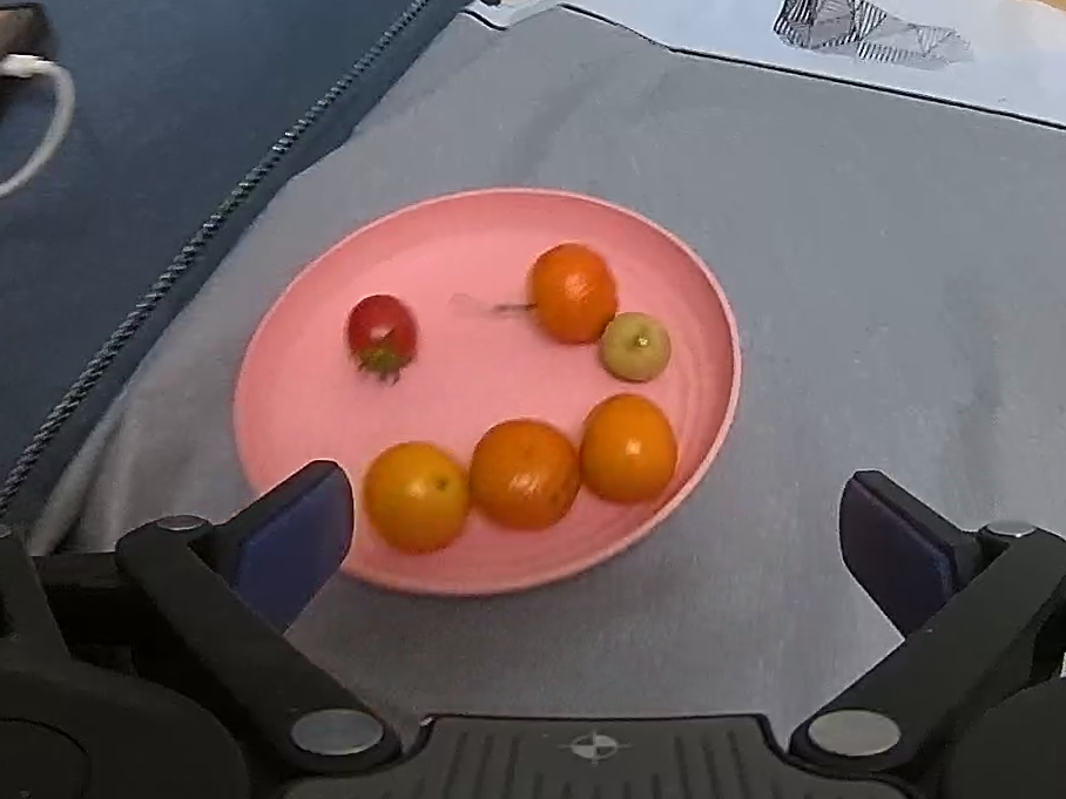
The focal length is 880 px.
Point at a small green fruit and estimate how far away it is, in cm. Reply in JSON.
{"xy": [634, 345], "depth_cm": 34.1}
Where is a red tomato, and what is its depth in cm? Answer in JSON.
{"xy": [380, 331], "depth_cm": 35.2}
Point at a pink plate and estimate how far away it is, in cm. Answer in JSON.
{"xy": [301, 425], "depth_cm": 34.1}
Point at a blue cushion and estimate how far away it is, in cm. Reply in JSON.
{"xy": [136, 95], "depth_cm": 34.3}
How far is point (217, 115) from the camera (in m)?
0.39
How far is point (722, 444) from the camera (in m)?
0.33
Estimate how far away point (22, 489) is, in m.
0.29
